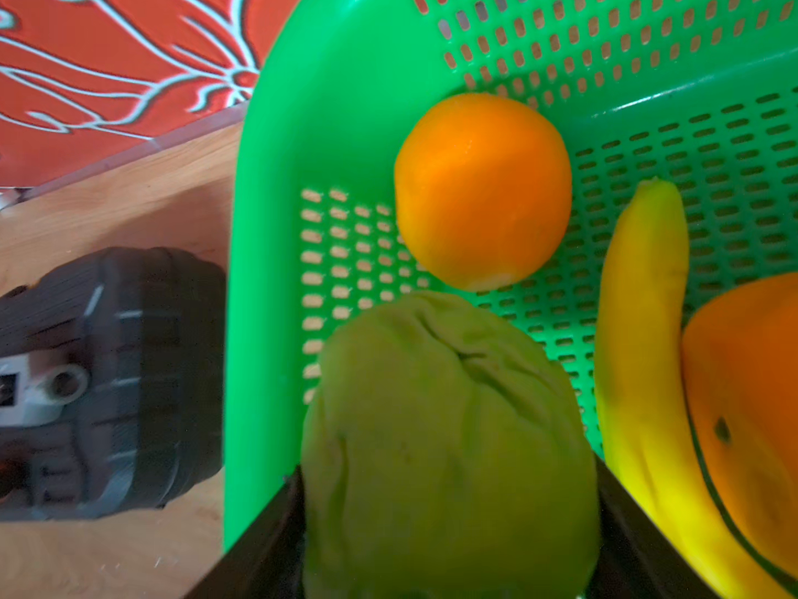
I need to know whether the big orange at (483, 182) is narrow enough for fingers that open to 2 inches. Is it? Format: JSON

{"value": false}

compared to the black tool case at (127, 308), is the banana farther from or closer to the camera? Format: JSON

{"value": "closer"}

With the big orange at (483, 182) as the reference, is the basket at (777, 74) down or up on screen? Format: JSON

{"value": "up"}

Which way does the banana have to go in the picture to reach the basket at (777, 74)? Up or down? Format: JSON

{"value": "up"}

Which way does the big orange at (483, 182) need to move relative to the camera to reach the black tool case at (127, 308), farther or closer? Format: JSON

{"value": "farther"}

Which horizontal direction in the frame leads the big orange at (483, 182) to the basket at (777, 74)? Format: JSON

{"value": "right"}

For the black tool case at (127, 308), the stationary target, which direction must the big orange at (483, 182) be moved horizontally in the image? Format: JSON

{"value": "left"}

Compared to the banana, does the basket at (777, 74) lie to the left or the right in this wrist-camera image? Format: JSON

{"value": "right"}

